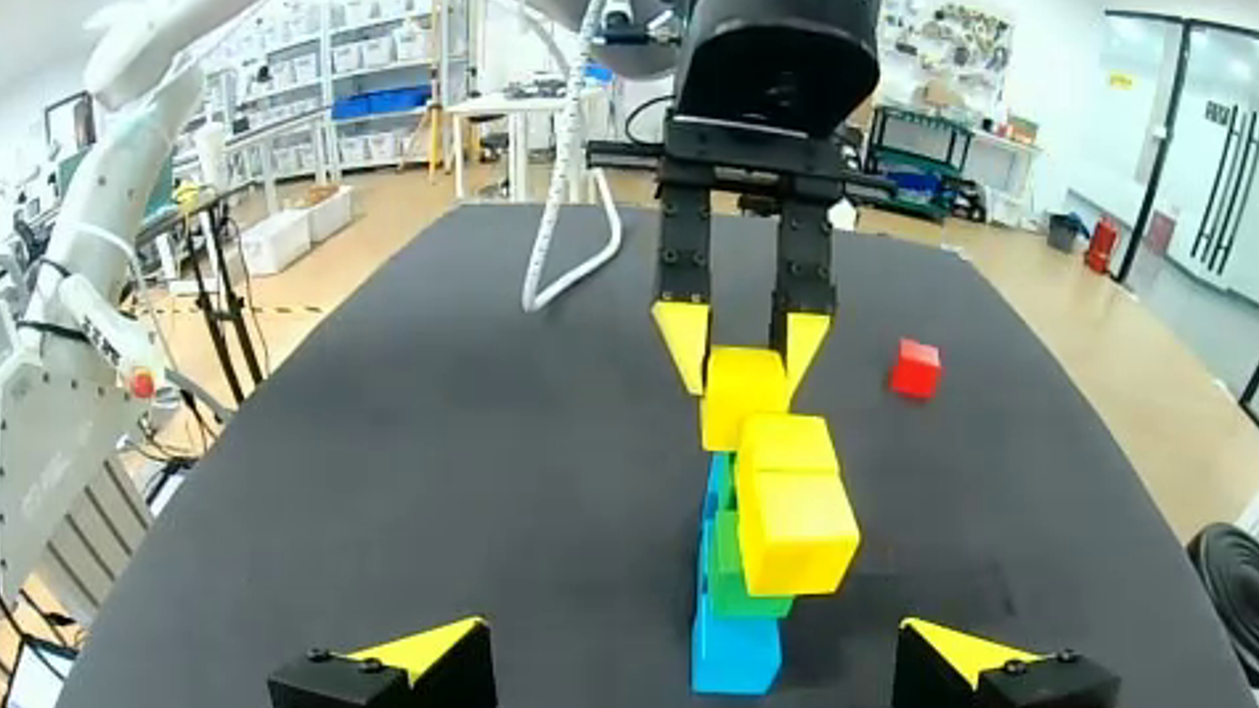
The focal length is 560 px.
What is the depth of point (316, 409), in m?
0.307
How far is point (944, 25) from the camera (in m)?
3.222
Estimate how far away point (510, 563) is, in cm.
24.3
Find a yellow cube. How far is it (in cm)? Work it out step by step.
Position in the image: (746, 377)
Opposite edges: (703, 400), (788, 400)
Size in the image = 788 - 703 = 85 px
True size: about 3.2 cm
Distance = focal length * true size / size in the image = 560 * 3.2 / 85 = 21.1 cm
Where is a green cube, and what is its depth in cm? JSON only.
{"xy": [730, 597], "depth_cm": 19.2}
